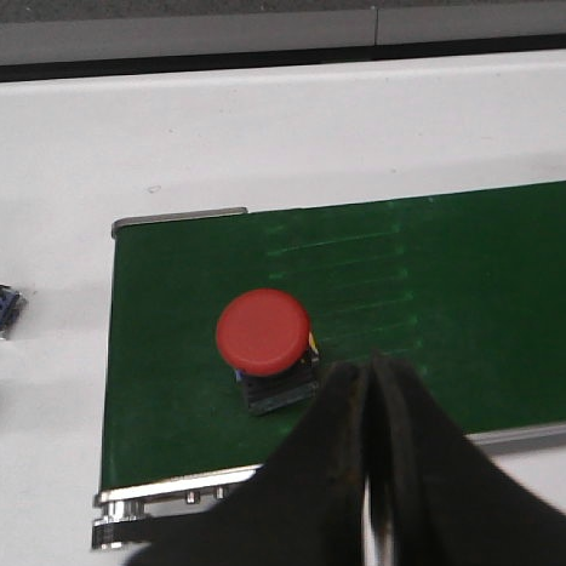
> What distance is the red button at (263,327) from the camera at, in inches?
Looks like 10.5in.
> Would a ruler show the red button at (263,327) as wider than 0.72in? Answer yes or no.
Yes.
